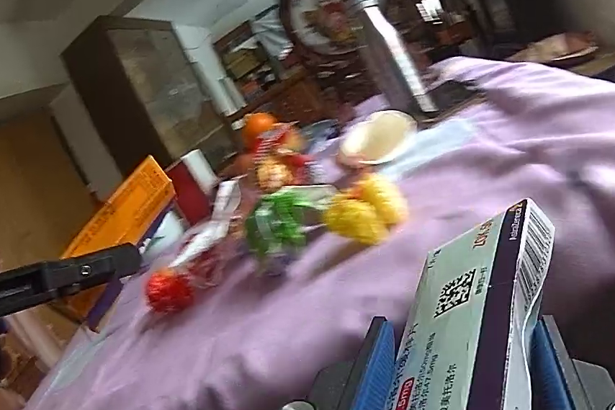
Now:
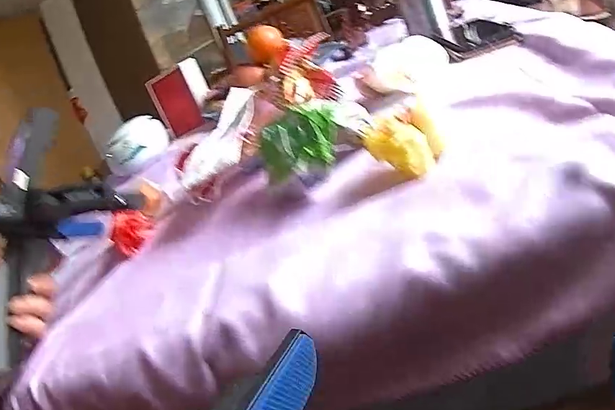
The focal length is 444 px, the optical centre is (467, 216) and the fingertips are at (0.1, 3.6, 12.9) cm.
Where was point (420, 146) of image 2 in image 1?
[369, 219]
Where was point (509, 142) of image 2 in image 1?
[449, 201]
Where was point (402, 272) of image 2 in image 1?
[342, 333]
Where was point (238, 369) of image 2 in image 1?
out of view
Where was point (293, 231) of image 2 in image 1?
[273, 305]
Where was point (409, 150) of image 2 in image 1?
[358, 225]
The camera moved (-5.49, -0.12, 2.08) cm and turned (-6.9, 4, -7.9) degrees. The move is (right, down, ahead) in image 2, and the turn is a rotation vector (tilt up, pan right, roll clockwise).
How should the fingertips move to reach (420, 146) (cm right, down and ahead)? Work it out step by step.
In image 1: (369, 219)
Lens distortion: small
With the camera's turn undone = (369, 219) rotated by (6.9, -4, 7.9) degrees = (339, 149)
Disparity in x = 339 - 420 = -81 px
Pixels from centre = 339 - 467 = -128 px
Depth = (focal length * move right - pixels from centre * move ahead) / disparity = (444 * (-5.49) - (-128) * 2.08) / (-81) = (-2437.56 - (-266.24)) / (-81) = -2171.32 / (-81) = 26.8 cm
Right of the camera = (x - centre x) * depth / focal length = (420 - 467) * 26.8 / 444 = -2.8 cm
Down from the camera = (y - centre y) * depth / focal length = (146 - 216) * 26.8 / 444 = -4.2 cm
From the fingertips = (right, down, depth) - fingertips = (-2.8, -4.2, 26.8) - (0.1, 3.6, 12.9) = (-2.9, -7.8, 13.9) cm
Between the fingers? no
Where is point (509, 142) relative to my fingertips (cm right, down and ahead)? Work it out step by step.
In image 1: (449, 201)
Lens distortion: small
With the camera's turn undone = (449, 201) rotated by (6.9, -4, 7.9) degrees = (423, 142)
Disparity in x = 423 - 509 = -86 px
Pixels from centre = 423 - 467 = -44 px
Depth = (focal length * move right - pixels from centre * move ahead) / disparity = (444 * (-5.49) - (-44) * 2.08) / (-86) = (-2437.56 - (-91.52)) / (-86) = -2346.04 / (-86) = 27.3 cm
Right of the camera = (x - centre x) * depth / focal length = (509 - 467) * 27.3 / 444 = 2.6 cm
Down from the camera = (y - centre y) * depth / focal length = (142 - 216) * 27.3 / 444 = -4.5 cm
From the fingertips = (right, down, depth) - fingertips = (2.6, -4.5, 27.3) - (0.1, 3.6, 12.9) = (2.5, -8.1, 14.4) cm
Between the fingers? no
